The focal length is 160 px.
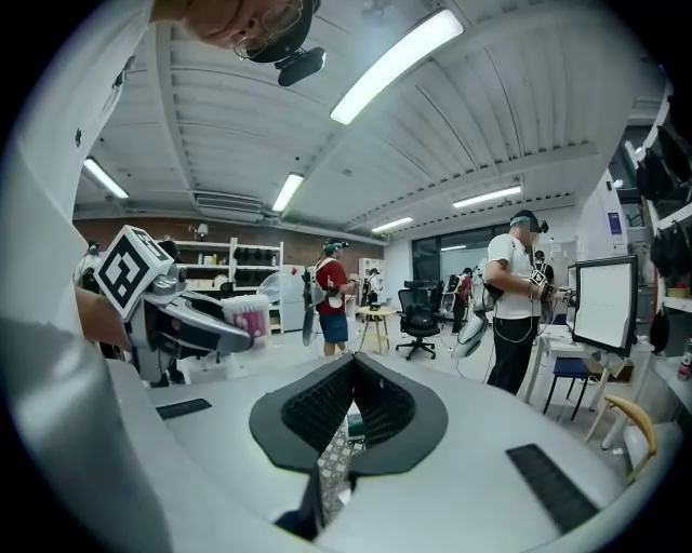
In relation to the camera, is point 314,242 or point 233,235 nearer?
point 233,235

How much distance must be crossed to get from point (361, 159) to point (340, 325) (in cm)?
228.7

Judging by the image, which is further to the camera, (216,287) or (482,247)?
(482,247)

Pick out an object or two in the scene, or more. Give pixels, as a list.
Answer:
- container (245, 314)

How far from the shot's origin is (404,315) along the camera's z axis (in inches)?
93.58

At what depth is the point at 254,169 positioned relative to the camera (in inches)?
82.66

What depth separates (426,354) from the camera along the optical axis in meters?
2.28

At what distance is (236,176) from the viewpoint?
7.172 ft

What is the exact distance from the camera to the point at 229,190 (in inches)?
100.34

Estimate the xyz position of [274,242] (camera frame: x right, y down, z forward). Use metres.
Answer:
(-2.003, -0.829, 3.900)

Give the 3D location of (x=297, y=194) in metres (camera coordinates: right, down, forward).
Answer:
(-0.975, -1.424, 2.666)

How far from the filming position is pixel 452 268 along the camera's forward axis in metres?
4.36

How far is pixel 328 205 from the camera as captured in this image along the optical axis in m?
3.60

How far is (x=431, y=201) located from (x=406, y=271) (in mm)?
2542

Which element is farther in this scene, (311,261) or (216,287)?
(311,261)

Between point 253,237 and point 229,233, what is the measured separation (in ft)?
1.87

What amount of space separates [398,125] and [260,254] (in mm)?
3263

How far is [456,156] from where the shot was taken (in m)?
1.79
